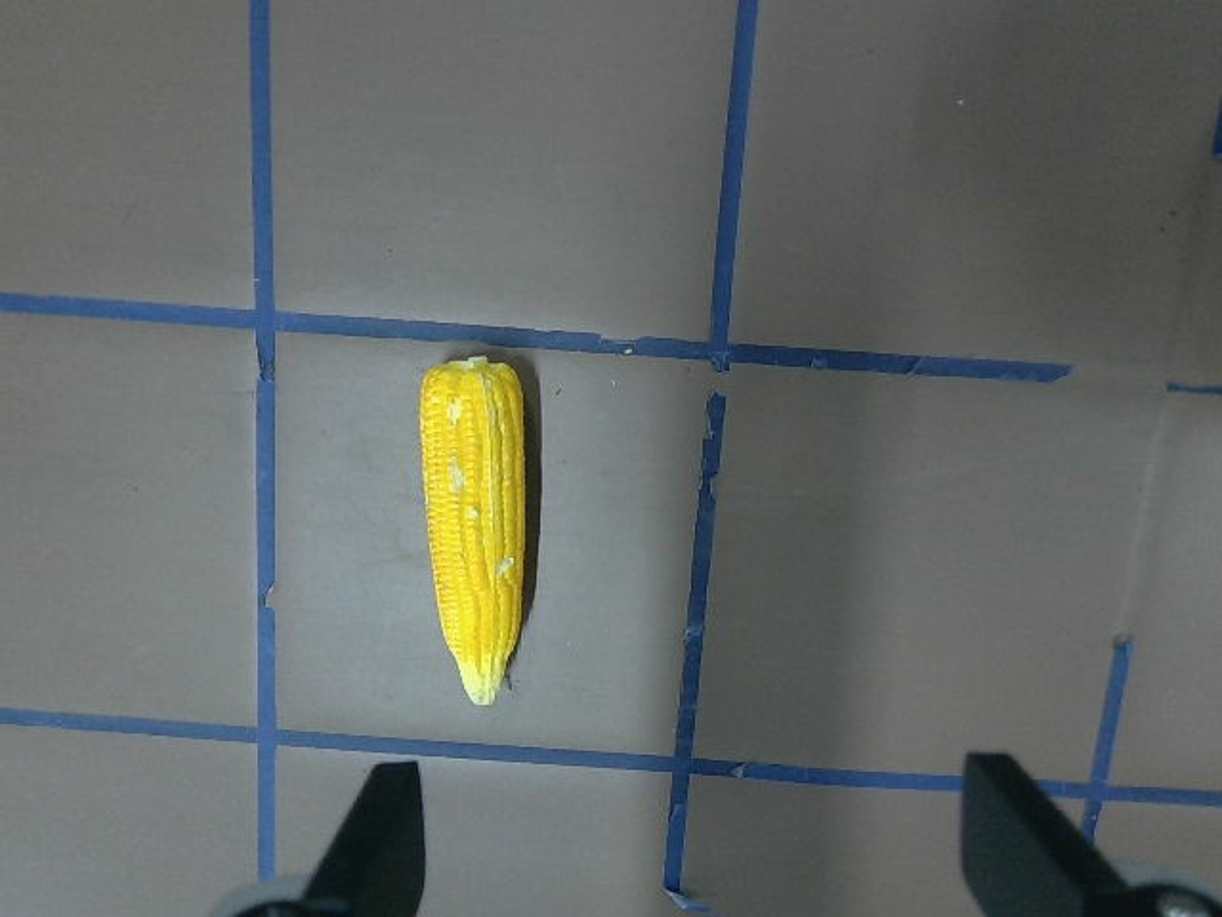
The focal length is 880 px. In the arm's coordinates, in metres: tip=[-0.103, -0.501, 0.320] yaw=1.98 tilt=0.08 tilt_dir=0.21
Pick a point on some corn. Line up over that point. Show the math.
Corn: at (472, 459)
Going straight down, the gripper lands at: (648, 460)
Gap right in the image ~ -0.086 m
Gap up in the image ~ 0.010 m
Image right, in the arm's axes = (cos(yaw), sin(yaw)) = (cos(1.98), sin(1.98)) = (-0.398, 0.917)
Image up, in the arm's axes = (-sin(yaw), cos(yaw)) = (-0.917, -0.398)
Move = gap right * image right + gap up * image up = -0.086 * (-0.398, 0.917) + 0.010 * (-0.917, -0.398) = (0.025, -0.083) m
Goal = tip + move = (-0.103, -0.501) + (0.025, -0.083) = (-0.078, -0.584) m
Length of the move = sqrt(0.025**2 + (-0.083)**2) = 0.087 m
Lined up to begin with (within 0.02 m)? 0.087 >= 0.02, so no
